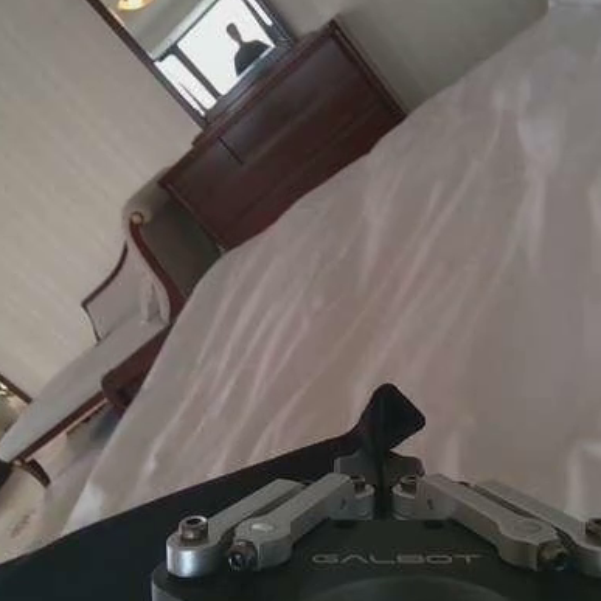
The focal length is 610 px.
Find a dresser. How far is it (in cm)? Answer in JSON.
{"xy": [312, 114], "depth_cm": 283.9}
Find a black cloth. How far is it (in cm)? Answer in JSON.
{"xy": [250, 50], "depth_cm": 311.5}
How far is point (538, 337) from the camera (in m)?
0.509
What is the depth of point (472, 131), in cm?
100.0
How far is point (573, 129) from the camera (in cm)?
71.3
